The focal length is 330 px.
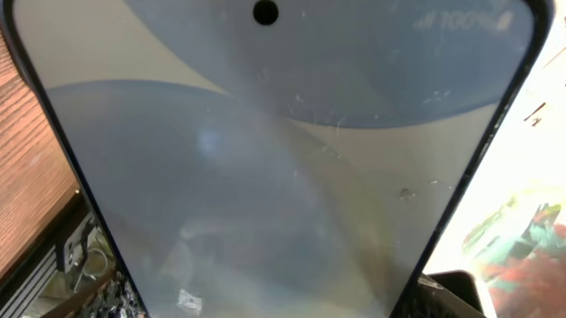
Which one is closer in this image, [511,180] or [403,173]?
[403,173]

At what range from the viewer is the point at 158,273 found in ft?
0.253

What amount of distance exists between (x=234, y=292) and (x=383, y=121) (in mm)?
55

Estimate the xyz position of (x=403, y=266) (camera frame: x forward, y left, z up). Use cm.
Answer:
(7.5, -2.8, -2.5)

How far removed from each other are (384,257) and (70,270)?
1.359ft

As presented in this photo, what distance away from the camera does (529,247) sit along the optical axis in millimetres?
1208

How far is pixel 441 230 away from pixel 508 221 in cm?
132.7

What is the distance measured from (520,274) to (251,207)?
1.599 metres

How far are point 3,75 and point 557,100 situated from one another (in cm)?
110.4

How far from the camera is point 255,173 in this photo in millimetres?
62

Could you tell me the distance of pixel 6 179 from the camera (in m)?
0.244

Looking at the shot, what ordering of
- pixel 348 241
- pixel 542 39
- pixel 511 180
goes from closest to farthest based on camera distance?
pixel 542 39
pixel 348 241
pixel 511 180

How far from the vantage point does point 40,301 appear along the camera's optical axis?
13.41 inches

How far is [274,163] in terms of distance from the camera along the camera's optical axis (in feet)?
0.199

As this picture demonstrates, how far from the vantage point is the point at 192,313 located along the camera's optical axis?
0.086 meters

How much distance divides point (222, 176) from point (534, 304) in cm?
176.9

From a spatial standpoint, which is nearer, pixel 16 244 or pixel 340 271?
pixel 340 271

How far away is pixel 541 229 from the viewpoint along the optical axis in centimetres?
115.0

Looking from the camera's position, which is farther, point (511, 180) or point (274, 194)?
point (511, 180)

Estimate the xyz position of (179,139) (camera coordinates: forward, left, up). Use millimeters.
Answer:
(58, 19, 3)

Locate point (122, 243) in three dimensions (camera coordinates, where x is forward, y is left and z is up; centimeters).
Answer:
(7.2, 3.6, -1.9)

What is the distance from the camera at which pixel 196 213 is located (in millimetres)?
67

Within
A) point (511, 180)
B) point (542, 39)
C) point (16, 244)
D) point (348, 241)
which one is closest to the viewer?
point (542, 39)
